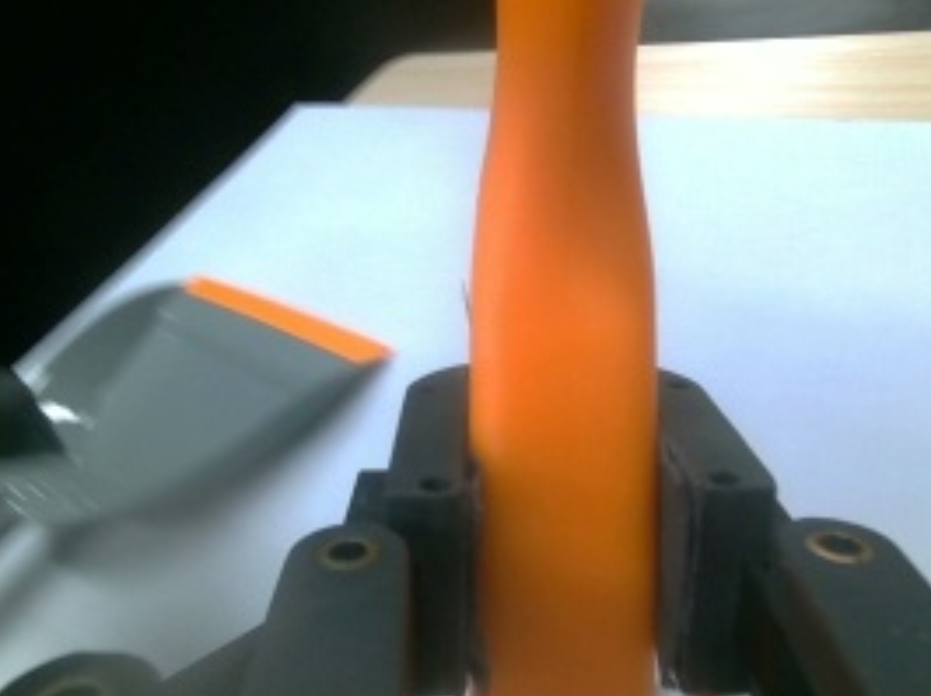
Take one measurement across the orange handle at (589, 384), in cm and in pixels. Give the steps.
Actual size ~ 2.0 cm
Opposite edges: (474, 384), (652, 384)
Size in the image = 652 - 474 = 178 px
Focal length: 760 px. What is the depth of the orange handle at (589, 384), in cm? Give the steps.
Depth = focal length * actual size / size in the image = 760 * 2.0 / 178 = 8.5 cm
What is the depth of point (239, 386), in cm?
36.0
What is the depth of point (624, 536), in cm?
8.4
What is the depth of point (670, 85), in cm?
42.2
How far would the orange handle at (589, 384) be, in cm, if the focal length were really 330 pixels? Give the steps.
Depth = focal length * actual size / size in the image = 330 * 2.0 / 178 = 3.7 cm
